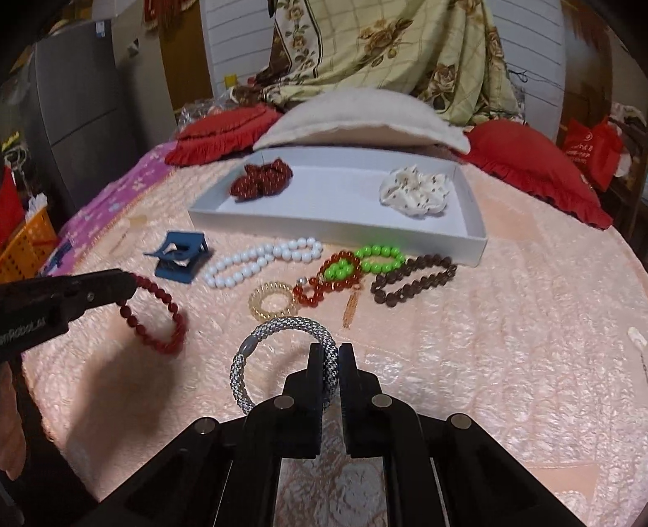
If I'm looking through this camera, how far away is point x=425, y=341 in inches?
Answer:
6.6
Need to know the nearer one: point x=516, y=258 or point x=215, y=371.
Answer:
point x=215, y=371
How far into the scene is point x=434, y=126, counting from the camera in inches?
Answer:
14.9
